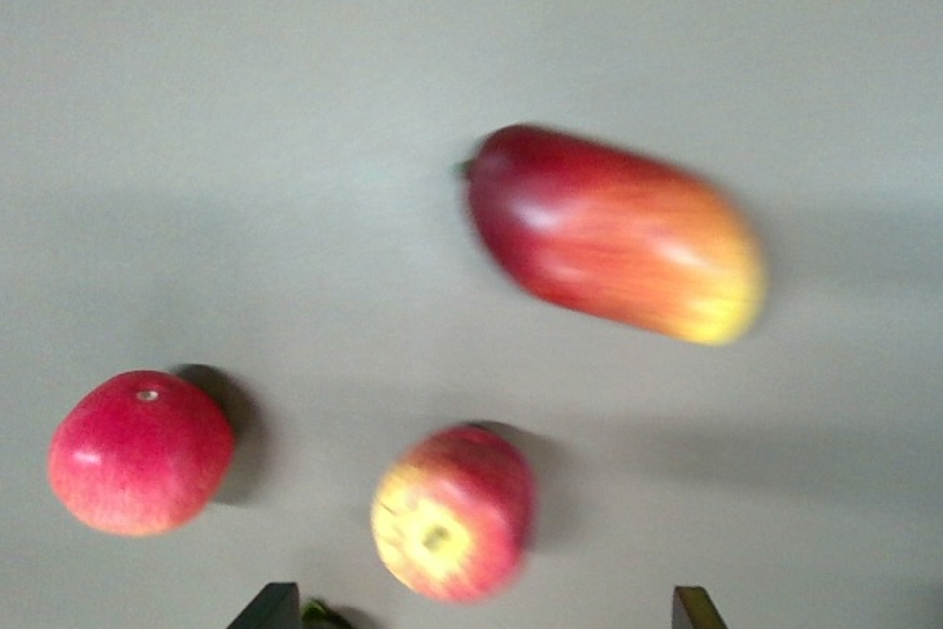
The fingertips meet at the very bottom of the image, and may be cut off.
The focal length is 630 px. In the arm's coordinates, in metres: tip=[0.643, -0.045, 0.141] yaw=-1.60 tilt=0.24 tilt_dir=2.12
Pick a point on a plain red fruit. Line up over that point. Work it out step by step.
Plain red fruit: at (140, 452)
Going straight down, the gripper lands at: (564, 445)
Gap right in the image: about -0.183 m
Gap up in the image: about 0.006 m
Image right, in the arm's axes = (cos(yaw), sin(yaw)) = (cos(-1.60), sin(-1.60)) = (-0.029, -1.000)
Image up, in the arm's axes = (-sin(yaw), cos(yaw)) = (1.000, -0.029)
Move = gap right * image right + gap up * image up = -0.183 * (-0.029, -1.000) + 0.006 * (1.000, -0.029) = (0.011, 0.183) m
Goal = tip + move = (0.643, -0.045) + (0.011, 0.183) = (0.654, 0.138) m
Distance to move = sqrt(0.011^2 + 0.183^2) = 0.183 m
Lined up before moving (within 0.02 m)? 0.183 >= 0.02, so no
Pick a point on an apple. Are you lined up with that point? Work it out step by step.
Apple: at (452, 512)
Going straight down, the gripper lands at: (564, 445)
Gap right in the image: about -0.037 m
Gap up in the image: about -0.011 m
Image right, in the arm's axes = (cos(yaw), sin(yaw)) = (cos(-1.60), sin(-1.60)) = (-0.029, -1.000)
Image up, in the arm's axes = (-sin(yaw), cos(yaw)) = (1.000, -0.029)
Move = gap right * image right + gap up * image up = -0.037 * (-0.029, -1.000) + (-0.011) * (1.000, -0.029) = (-0.010, 0.037) m
Goal = tip + move = (0.643, -0.045) + (-0.010, 0.037) = (0.633, -0.008) m
Distance to move = sqrt((-0.010)^2 + 0.037^2) = 0.038 m
Lined up (within 0.02 m)? 0.038 >= 0.02, so no
